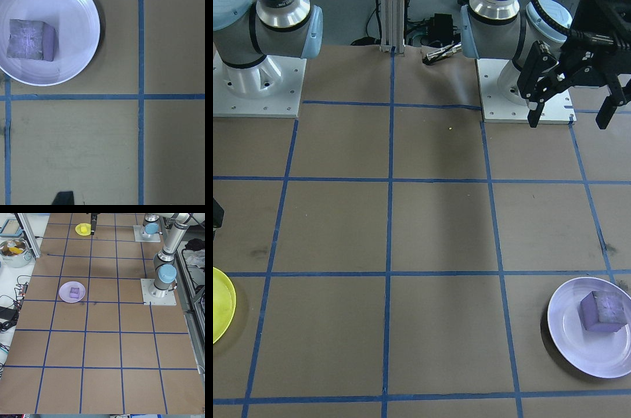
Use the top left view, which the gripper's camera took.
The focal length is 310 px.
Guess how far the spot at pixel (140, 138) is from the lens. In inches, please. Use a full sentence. From where the picture was taken, the spot at pixel (140, 138) is about 21.9 inches away.
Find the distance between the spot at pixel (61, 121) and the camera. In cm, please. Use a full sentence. Seen from the camera, the spot at pixel (61, 121) lies at a depth of 57.3 centimeters.
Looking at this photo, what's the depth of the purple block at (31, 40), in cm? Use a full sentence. The purple block at (31, 40) is at a depth of 50.7 centimeters.
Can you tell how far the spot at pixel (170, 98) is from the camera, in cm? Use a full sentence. In this image, the depth of the spot at pixel (170, 98) is roughly 54.7 centimeters.
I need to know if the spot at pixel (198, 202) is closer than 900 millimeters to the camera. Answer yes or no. Yes.
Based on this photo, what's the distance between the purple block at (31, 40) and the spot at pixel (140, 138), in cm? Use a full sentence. The real-world distance between the purple block at (31, 40) and the spot at pixel (140, 138) is approximately 25.2 centimeters.
